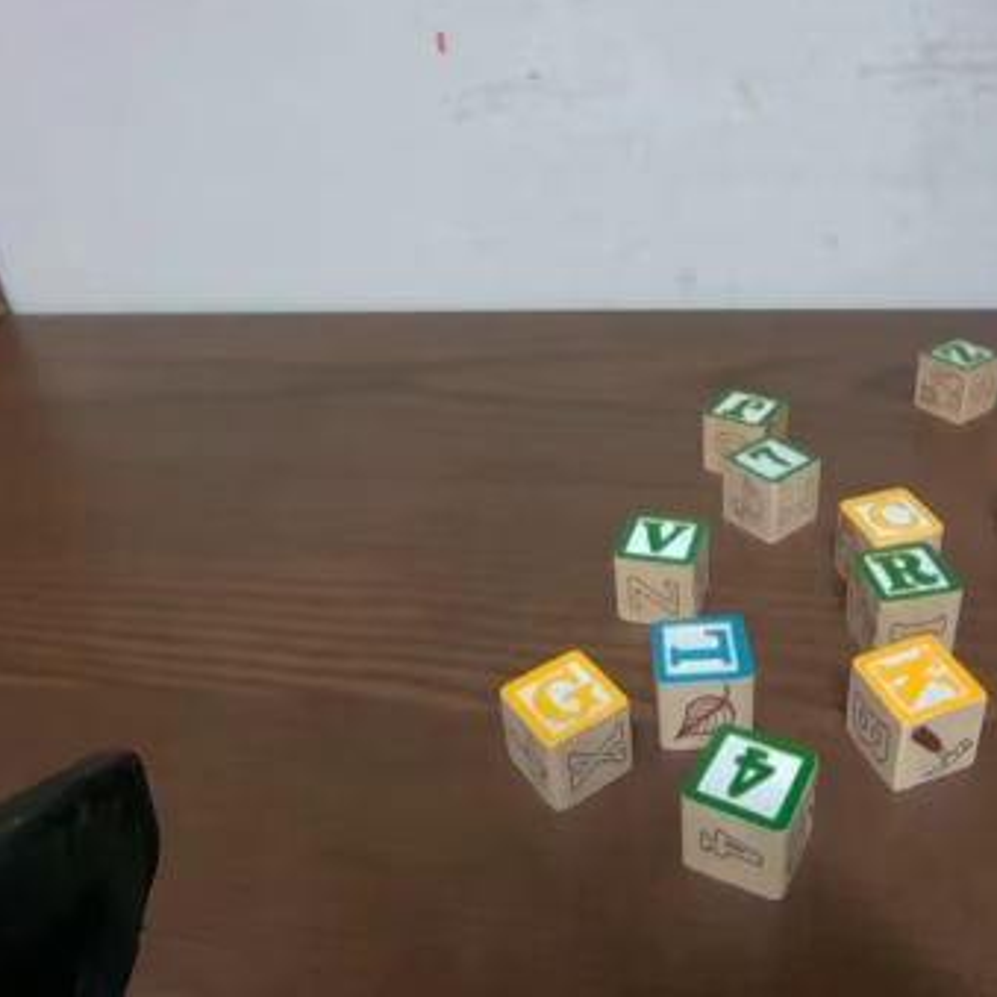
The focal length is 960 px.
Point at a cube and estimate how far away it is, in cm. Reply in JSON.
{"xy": [751, 792], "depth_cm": 25.9}
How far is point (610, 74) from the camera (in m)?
0.551
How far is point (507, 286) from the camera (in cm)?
63.0
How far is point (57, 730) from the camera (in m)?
0.332
